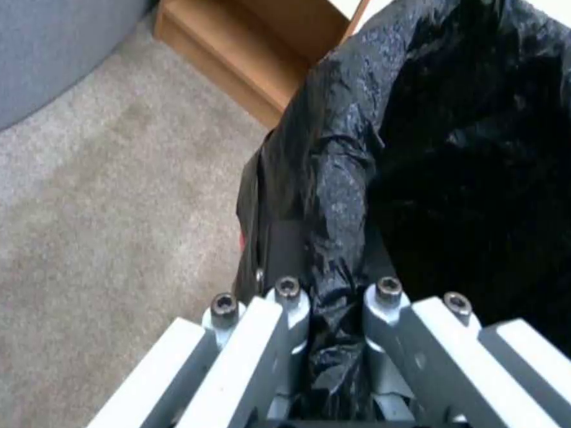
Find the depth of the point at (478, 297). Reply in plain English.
The point at (478, 297) lies at roughly 22.4cm from the camera.

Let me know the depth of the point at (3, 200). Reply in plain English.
By my estimate, the point at (3, 200) is 40.4cm from the camera.

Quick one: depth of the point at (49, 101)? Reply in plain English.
The picture puts the point at (49, 101) at a depth of 50.8cm.

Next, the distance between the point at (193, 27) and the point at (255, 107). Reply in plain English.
The 3D distance between the point at (193, 27) and the point at (255, 107) comes to 19.4cm.

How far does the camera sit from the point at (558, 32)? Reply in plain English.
The range from the camera to the point at (558, 32) is 15.3cm.

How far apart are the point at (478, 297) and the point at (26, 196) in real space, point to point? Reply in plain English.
Measured in 3D, the distance from the point at (478, 297) to the point at (26, 196) is 52.3cm.

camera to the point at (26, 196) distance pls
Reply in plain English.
Along the camera's viewing axis, the point at (26, 196) is 42.1cm out.

